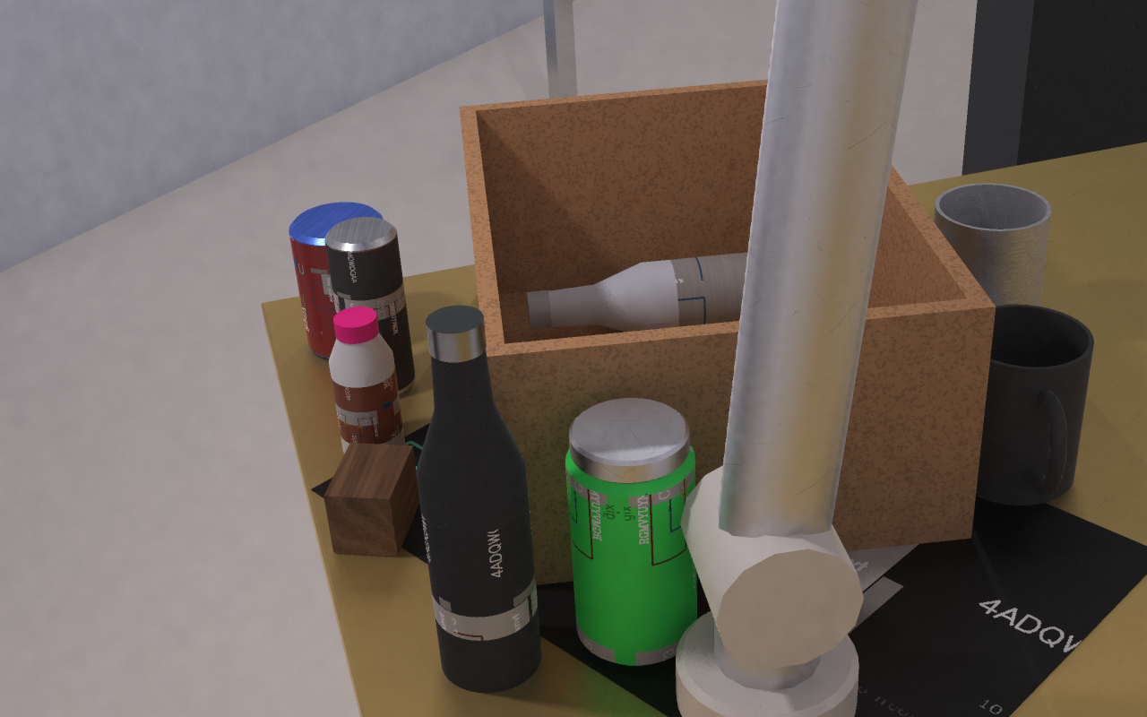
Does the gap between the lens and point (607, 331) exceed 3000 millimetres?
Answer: No.
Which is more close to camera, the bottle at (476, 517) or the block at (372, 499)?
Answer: bottle
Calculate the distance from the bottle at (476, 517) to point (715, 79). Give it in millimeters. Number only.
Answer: 3538
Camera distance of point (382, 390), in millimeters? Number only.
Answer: 1032
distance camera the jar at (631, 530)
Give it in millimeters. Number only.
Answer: 804
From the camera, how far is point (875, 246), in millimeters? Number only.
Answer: 677
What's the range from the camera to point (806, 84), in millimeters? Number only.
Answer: 625
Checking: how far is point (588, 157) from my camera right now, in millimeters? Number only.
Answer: 1205
